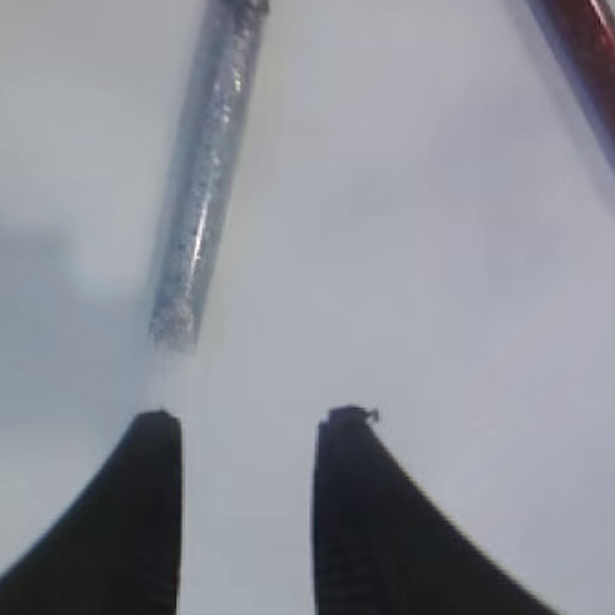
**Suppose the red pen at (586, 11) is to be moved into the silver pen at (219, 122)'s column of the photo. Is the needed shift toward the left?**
Yes

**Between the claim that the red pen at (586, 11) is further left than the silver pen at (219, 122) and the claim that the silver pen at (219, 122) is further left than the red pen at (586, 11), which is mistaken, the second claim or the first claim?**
The first claim

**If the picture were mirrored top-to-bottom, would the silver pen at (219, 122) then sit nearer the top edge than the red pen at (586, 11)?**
Yes

